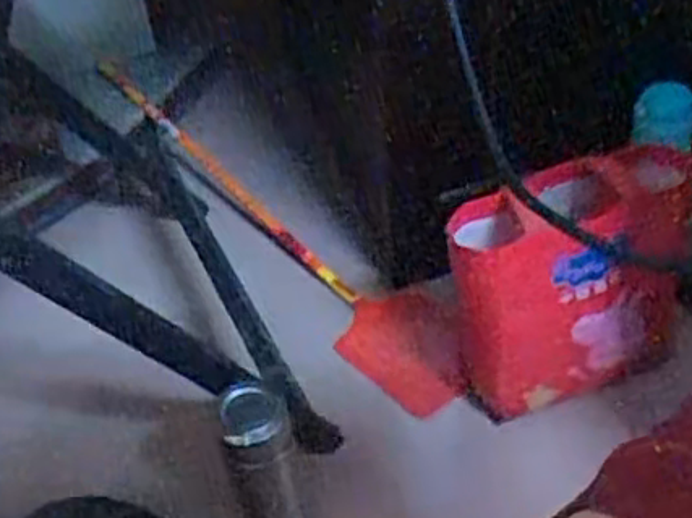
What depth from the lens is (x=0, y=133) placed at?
118.3cm

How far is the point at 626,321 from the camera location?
0.970 metres

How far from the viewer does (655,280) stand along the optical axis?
3.116 ft

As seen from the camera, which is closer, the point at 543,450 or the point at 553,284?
the point at 553,284

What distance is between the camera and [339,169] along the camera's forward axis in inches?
42.22

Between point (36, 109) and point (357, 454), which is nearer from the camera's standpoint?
point (357, 454)

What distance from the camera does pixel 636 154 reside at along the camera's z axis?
36.54 inches

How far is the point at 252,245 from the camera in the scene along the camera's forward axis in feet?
4.012

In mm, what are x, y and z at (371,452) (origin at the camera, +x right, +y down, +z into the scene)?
(27, 204, 1026)

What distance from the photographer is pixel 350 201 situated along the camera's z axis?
1124mm

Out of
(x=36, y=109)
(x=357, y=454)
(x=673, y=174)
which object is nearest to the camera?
(x=673, y=174)

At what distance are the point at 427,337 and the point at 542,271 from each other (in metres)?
0.208

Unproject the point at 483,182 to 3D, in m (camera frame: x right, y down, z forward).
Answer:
(0.151, -0.085, 1.072)

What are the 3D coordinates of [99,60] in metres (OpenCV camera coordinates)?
(-0.279, -0.225, 1.096)

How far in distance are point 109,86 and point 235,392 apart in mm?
561

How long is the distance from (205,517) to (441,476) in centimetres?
24.7

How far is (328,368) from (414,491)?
0.541 feet

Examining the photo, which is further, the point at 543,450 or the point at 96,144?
the point at 96,144

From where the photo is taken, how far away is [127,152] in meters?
1.228

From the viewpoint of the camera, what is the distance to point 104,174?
1.262 m

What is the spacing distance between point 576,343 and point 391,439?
21.8 centimetres

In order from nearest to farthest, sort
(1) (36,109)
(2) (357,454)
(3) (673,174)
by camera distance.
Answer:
(3) (673,174)
(2) (357,454)
(1) (36,109)

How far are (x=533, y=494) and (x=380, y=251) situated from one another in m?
0.345
